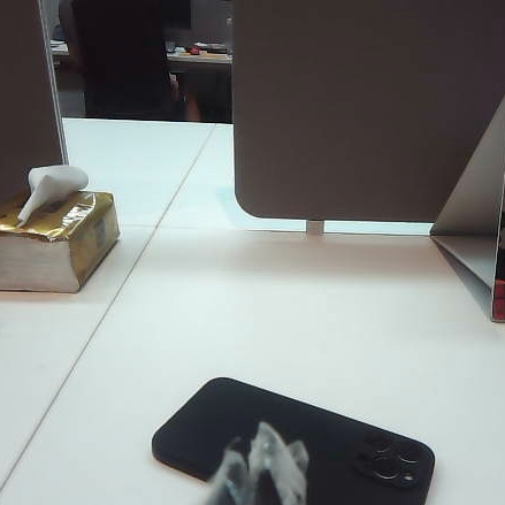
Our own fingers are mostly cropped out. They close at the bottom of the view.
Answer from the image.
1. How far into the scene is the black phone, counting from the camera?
Depth: 29.3 cm.
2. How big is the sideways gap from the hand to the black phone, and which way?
From here, 2.7 cm right.
